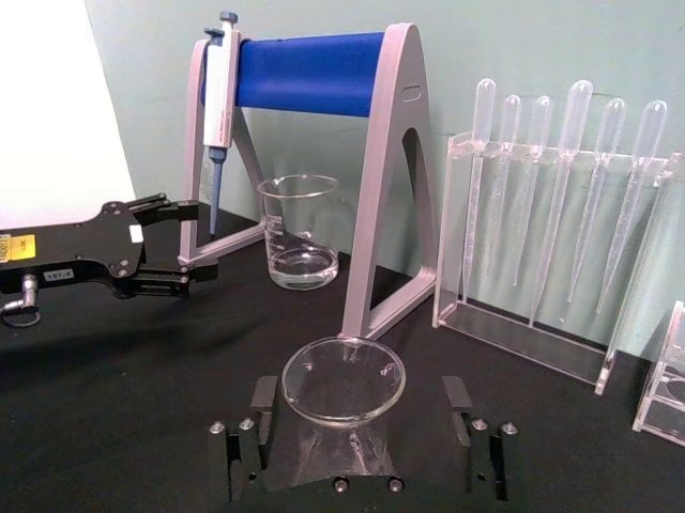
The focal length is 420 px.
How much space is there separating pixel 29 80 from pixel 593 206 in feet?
3.24

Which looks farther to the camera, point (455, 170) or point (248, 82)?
point (248, 82)

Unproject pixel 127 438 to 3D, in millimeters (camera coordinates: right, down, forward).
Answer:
(-155, 134, 306)

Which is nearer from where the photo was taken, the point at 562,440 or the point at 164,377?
the point at 562,440

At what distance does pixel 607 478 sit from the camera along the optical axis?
27.0cm

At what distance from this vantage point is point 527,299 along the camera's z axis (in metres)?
0.43

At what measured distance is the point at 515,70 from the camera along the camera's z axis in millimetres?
362

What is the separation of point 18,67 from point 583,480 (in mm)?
1064

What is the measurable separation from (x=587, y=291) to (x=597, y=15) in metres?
0.23

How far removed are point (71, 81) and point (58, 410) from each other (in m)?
0.79

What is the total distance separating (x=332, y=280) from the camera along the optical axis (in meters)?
0.51

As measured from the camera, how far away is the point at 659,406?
1.026 feet

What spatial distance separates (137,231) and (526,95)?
344 mm

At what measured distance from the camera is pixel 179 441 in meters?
0.30

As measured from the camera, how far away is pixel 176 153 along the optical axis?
81.9 cm

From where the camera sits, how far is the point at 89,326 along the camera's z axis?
0.44 m

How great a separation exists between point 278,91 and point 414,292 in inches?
9.88

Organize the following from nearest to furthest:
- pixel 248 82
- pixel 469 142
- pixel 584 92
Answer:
pixel 584 92 < pixel 469 142 < pixel 248 82

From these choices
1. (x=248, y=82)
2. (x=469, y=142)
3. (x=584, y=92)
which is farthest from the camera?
(x=248, y=82)

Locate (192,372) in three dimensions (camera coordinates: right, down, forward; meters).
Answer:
(-0.130, 0.102, 0.370)

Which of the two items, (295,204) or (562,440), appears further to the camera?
(295,204)

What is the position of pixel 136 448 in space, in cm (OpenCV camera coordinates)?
(-14.5, 13.7, 29.8)

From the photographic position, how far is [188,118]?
0.50 metres
